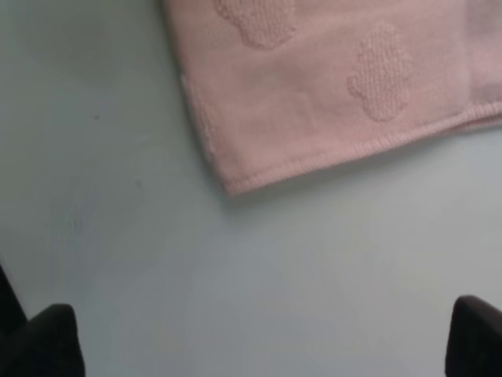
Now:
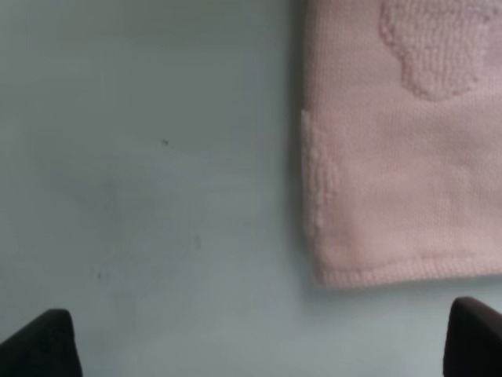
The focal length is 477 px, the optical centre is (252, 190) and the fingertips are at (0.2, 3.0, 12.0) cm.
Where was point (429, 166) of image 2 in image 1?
[279, 96]
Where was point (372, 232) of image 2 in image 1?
[250, 149]
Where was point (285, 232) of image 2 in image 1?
[196, 164]
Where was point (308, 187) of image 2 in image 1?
[197, 127]
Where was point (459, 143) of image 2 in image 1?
[294, 75]
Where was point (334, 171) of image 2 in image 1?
[212, 112]
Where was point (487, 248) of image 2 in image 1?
[334, 145]
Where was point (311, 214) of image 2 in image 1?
[204, 145]
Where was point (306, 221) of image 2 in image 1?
[203, 151]
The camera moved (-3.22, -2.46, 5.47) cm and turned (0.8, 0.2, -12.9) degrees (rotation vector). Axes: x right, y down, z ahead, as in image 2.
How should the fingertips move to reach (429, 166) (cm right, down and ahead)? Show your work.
Match in image 1: (279, 96)
Lens distortion: small
Without the rotation = (279, 96) rotated by (-0.8, -0.2, 12.9) degrees = (297, 111)
Parallax in x = 297 − 429 = -132 px
Pixels from centre = 297 − 252 = 45 px
Depth = (focal length × move right − pixels from centre × move ahead) / parallax = (477 × (-3.22) − 45 × 5.47) / (-132) = (-1535.94 − 246.15) / (-132) = -1782.09 / (-132) = 13.5 cm
Right of the camera = (x − centre x) × depth / focal length = (429 − 252) × 13.5 / 477 = 5.0 cm
Down from the camera = (y − centre y) × depth / focal length = (166 − 190) × 13.5 / 477 = -0.7 cm
From the fingertips = (right, down, depth) − fingertips = (5.0, -0.7, 13.5) − (0.2, 3.0, 12.0) = (4.8, -3.7, 1.5) cm
Between the fingers? no
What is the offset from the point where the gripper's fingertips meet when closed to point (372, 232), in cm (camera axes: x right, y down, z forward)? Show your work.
Match in image 1: (250, 149)
Lens distortion: small
Without the rotation = (250, 149) rotated by (-0.8, -0.2, 12.9) degrees = (257, 156)
Parallax in x = 257 − 372 = -115 px
Pixels from centre = 257 − 252 = 5 px
Depth = (focal length × move right − pixels from centre × move ahead) / parallax = (477 × (-3.22) − 5 × 5.47) / (-115) = (-1535.94 − 27.35) / (-115) = -1563.29 / (-115) = 13.6 cm
Right of the camera = (x − centre x) × depth / focal length = (372 − 252) × 13.6 / 477 = 3.4 cm
Down from the camera = (y − centre y) × depth / focal length = (232 − 190) × 13.6 / 477 = 1.2 cm
From the fingertips = (right, down, depth) − fingertips = (3.4, 1.2, 13.6) − (0.2, 3.0, 12.0) = (3.2, -1.8, 1.6) cm
Between the fingers? no
